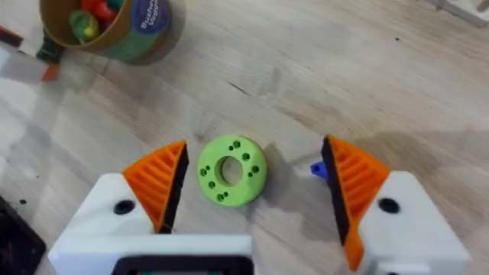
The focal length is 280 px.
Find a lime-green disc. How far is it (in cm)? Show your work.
Location: (231, 145)
Edge pixels: (231, 135), (231, 205)
Span in the image = 205 − 135 = 70 px
Real span ≈ 8.6 cm
Depth = focal length × real span ÷ span in the image = 280 × 8.6 ÷ 70 = 34.4 cm
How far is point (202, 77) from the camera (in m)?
0.386
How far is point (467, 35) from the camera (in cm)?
29.1
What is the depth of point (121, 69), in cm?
43.1
